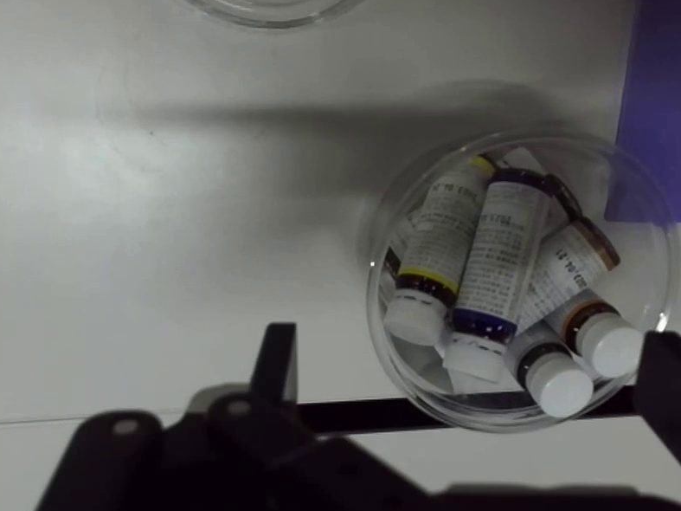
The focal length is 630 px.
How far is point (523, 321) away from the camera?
0.246 meters

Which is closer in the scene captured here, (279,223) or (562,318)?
(562,318)

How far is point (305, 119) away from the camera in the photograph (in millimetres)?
275

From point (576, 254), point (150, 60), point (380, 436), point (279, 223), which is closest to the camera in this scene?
point (576, 254)

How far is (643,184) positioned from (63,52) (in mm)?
260

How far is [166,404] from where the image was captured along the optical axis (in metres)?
0.307

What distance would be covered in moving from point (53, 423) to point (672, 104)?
0.324m

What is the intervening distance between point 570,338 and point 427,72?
12.6 cm

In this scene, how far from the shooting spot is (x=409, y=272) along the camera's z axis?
0.765 feet

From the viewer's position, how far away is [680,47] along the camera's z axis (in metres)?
0.281

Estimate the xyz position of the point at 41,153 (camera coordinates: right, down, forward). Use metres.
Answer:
(-0.124, -0.042, 0.268)

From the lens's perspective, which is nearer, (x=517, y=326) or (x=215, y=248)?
(x=517, y=326)

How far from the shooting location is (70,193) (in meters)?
0.274

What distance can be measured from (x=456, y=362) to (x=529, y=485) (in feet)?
0.532

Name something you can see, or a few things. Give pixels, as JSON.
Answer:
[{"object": "clear bowl", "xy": [645, 265]}]

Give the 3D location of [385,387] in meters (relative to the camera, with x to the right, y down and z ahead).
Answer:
(0.023, 0.066, 0.317)

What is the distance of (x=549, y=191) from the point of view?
0.773 ft

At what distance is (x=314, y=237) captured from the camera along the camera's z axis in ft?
0.953
